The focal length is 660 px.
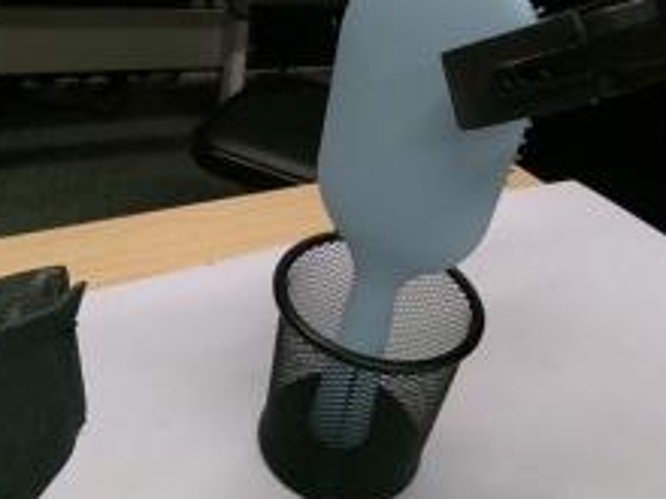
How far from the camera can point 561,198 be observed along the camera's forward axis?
23.94 inches

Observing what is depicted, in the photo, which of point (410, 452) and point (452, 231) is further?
point (410, 452)

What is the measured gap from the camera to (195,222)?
19.97 inches

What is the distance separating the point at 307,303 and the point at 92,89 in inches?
80.06

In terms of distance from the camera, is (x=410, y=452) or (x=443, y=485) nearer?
(x=410, y=452)

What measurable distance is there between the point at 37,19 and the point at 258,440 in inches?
58.02

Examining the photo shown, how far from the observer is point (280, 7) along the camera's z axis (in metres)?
1.891

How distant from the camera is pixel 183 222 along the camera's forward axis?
0.505 meters

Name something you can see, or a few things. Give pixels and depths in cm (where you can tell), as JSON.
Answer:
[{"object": "black mesh cup", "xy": [373, 382]}, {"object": "light blue hairbrush", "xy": [413, 155], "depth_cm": 22.7}]

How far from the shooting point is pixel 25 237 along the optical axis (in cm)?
45.8

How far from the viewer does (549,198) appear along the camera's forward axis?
60.3cm

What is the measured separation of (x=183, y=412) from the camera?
1.080 ft

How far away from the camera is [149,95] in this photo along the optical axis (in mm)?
2162

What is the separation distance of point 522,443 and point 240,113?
931 millimetres

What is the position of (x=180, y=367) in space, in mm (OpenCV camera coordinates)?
(-82, 64, 354)

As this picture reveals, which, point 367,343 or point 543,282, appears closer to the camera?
point 367,343

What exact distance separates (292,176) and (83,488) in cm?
79.6

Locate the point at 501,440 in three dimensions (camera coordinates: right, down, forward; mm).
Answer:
(92, 104, 349)
